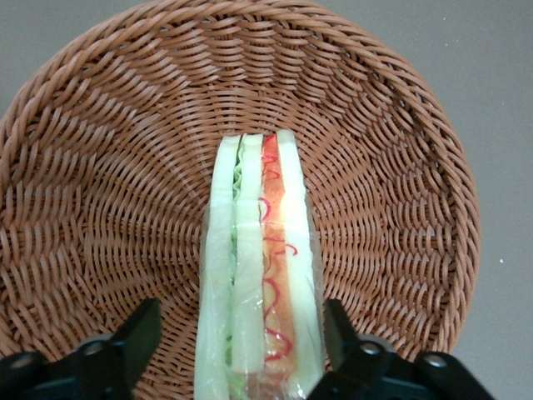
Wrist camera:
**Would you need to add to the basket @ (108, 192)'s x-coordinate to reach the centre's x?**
yes

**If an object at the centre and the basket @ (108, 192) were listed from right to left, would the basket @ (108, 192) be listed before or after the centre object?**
after

